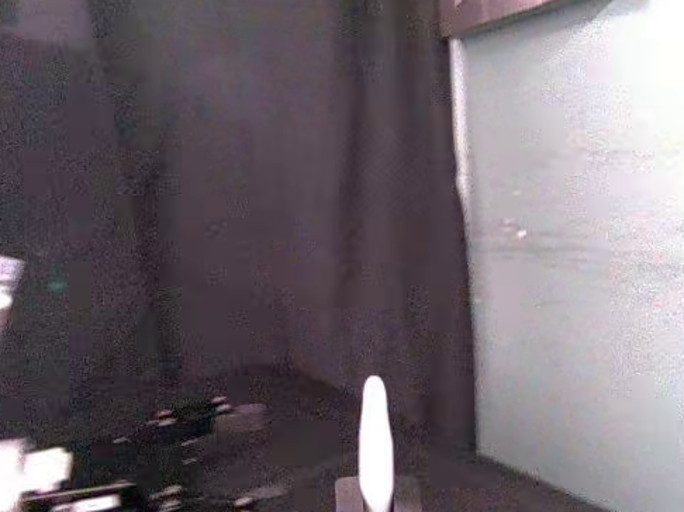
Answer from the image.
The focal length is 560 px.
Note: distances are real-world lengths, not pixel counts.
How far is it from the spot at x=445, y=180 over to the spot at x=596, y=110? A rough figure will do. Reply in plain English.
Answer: Approximately 238 mm.
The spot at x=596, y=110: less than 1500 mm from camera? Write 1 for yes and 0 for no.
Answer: 1
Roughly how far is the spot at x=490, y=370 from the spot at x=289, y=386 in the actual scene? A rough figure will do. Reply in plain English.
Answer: roughly 347 mm
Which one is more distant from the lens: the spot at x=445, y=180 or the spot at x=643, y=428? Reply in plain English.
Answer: The farther one is the spot at x=445, y=180.
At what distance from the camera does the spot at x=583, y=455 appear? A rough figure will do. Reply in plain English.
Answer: Approximately 799 mm.
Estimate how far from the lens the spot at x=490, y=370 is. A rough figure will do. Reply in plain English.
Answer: Estimated at 915 mm.
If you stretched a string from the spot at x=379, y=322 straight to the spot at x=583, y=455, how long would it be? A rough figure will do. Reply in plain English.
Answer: Approximately 365 mm.
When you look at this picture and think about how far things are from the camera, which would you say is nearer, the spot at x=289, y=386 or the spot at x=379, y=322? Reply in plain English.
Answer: The spot at x=289, y=386.
